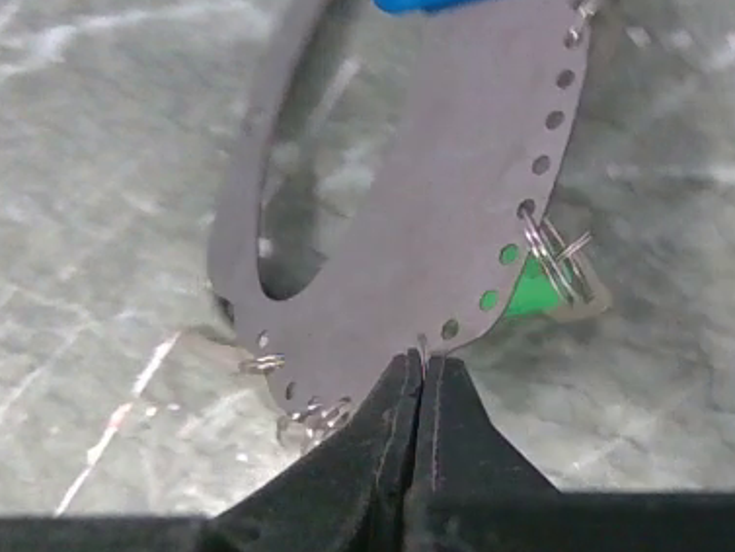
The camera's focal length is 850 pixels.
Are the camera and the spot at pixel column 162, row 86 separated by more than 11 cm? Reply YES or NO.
YES.
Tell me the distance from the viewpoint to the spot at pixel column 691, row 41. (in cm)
Roughly 20.3 cm.
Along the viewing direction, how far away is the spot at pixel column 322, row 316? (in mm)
Roughly 202 mm.
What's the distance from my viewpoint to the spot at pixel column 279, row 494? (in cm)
Roughly 8.8 cm.
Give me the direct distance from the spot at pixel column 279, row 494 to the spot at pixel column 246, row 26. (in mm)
Roughly 210 mm.
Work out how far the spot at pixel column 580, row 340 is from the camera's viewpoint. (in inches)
Roughly 8.1 in.
